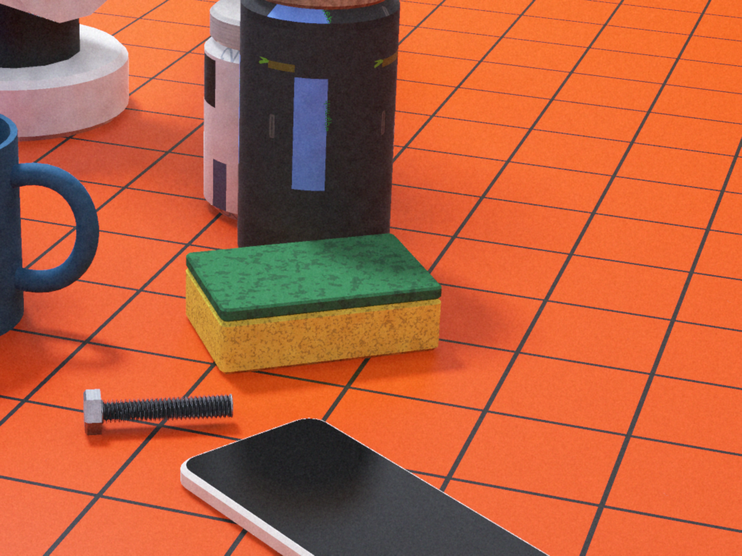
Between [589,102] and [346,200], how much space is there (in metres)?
0.326

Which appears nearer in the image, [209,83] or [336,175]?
[336,175]

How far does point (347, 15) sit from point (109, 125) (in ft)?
0.923

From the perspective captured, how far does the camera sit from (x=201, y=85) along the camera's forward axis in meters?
1.168

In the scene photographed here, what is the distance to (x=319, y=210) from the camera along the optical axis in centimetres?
88.1

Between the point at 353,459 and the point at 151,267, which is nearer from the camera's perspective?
the point at 353,459

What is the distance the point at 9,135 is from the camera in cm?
81.9

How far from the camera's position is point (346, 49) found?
0.853 metres

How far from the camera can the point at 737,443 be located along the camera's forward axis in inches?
30.30

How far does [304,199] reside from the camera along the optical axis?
87.9 centimetres

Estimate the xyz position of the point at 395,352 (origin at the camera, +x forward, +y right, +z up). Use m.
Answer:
(0.829, 0.011, -0.032)

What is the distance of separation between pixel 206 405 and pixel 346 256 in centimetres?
12.1

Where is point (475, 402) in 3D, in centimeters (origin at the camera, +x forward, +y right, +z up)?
(79.4, 4.3, -5.1)

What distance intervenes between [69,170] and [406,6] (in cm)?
39.9

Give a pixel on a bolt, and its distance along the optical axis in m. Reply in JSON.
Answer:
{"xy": [151, 409], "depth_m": 0.757}

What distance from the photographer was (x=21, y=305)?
0.849 m

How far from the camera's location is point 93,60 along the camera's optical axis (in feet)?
3.570
